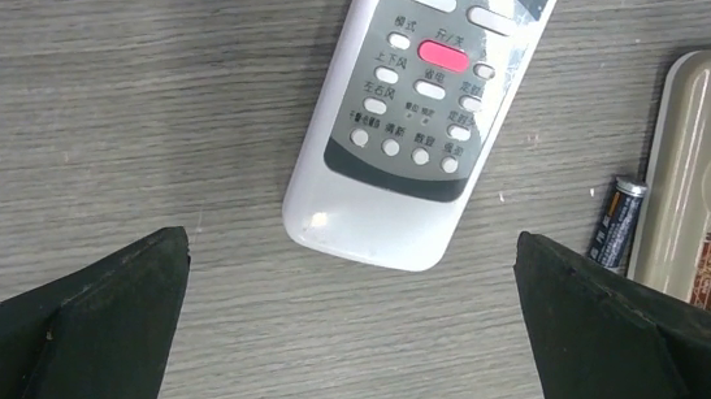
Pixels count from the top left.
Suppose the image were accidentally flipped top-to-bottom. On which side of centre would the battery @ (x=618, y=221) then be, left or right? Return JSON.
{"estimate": "right"}
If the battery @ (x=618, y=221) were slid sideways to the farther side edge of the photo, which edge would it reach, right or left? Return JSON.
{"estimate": "left"}
